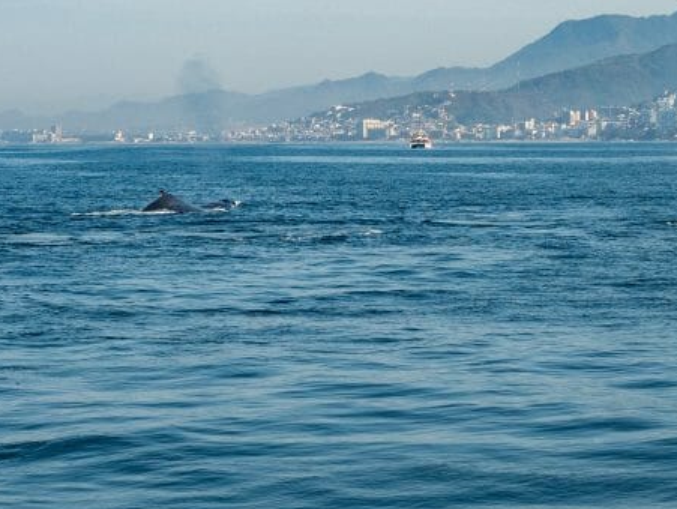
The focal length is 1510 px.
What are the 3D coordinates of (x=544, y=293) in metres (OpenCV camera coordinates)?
(6.18, 1.16, 45.93)

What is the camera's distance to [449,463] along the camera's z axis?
22189 millimetres

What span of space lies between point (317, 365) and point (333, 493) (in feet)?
37.8

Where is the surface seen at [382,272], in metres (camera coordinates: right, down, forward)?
(1.54, 0.63, 53.97)

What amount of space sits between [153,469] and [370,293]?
2556cm

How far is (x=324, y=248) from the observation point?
6523 centimetres

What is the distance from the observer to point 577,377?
30.0m

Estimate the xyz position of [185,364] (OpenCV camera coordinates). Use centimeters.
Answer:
(-323, 230, 3209)

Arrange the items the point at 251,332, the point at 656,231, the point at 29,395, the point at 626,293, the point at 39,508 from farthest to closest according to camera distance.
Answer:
the point at 656,231 → the point at 626,293 → the point at 251,332 → the point at 29,395 → the point at 39,508

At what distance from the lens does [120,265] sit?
5679 cm

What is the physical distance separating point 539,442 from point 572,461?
1475 millimetres

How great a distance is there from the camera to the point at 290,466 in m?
22.0

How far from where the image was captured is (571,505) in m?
19.6

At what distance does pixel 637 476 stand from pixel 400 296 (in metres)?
24.8

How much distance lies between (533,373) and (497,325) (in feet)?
26.1

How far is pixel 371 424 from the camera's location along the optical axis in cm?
2525

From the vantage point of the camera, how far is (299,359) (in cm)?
3281

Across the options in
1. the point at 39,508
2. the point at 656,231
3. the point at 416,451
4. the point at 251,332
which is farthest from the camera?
the point at 656,231

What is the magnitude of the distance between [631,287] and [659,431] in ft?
75.5

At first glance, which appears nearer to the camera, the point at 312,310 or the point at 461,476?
the point at 461,476

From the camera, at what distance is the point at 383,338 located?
36222 mm

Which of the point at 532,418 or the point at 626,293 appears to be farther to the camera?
the point at 626,293

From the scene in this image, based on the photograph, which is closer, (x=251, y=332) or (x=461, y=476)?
(x=461, y=476)
